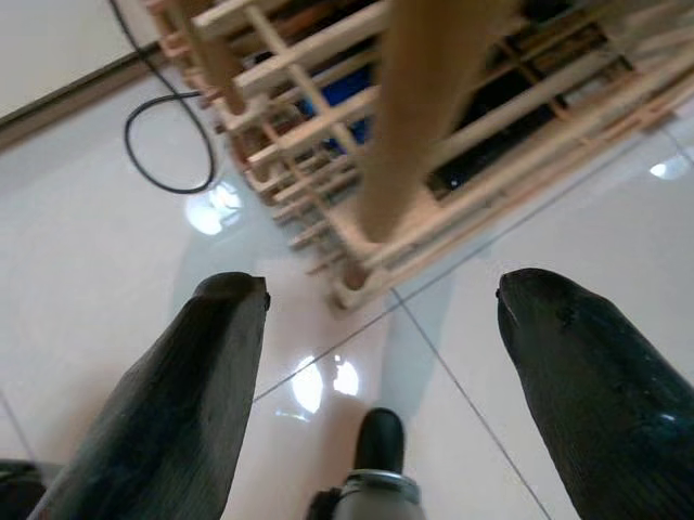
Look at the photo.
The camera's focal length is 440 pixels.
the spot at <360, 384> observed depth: 67.6 centimetres
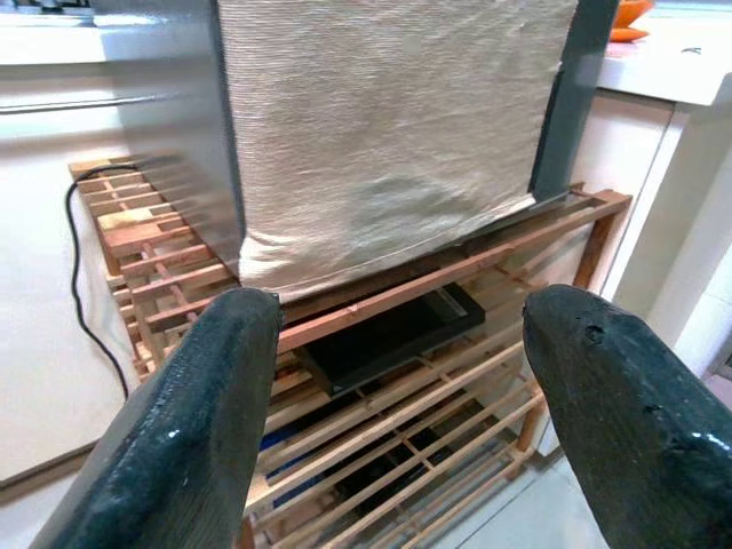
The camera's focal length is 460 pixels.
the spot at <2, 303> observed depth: 68.9 centimetres
